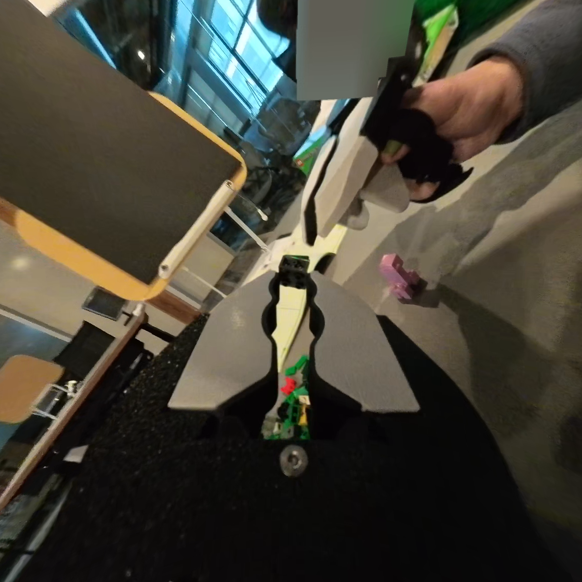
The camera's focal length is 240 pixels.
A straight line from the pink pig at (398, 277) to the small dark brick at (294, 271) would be 5 inches long.
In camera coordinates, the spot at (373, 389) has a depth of 3 inches.
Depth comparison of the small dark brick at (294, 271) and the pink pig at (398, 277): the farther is the pink pig.
